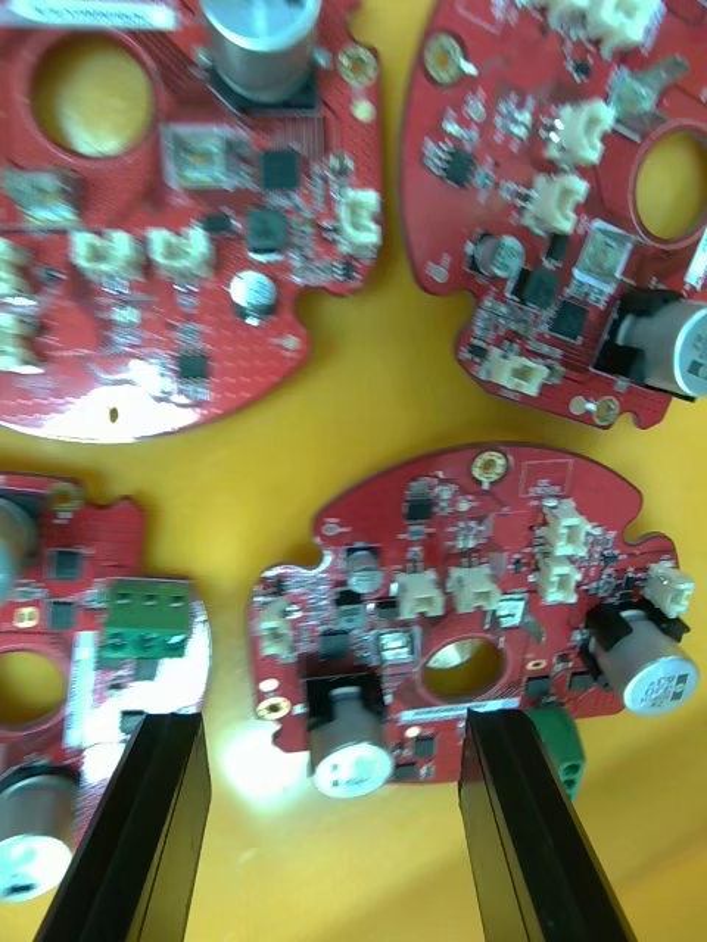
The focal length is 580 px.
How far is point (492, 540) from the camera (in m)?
0.113
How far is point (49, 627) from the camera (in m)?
0.113
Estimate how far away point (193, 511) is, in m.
0.116
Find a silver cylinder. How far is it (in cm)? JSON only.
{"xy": [258, 50], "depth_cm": 7.6}
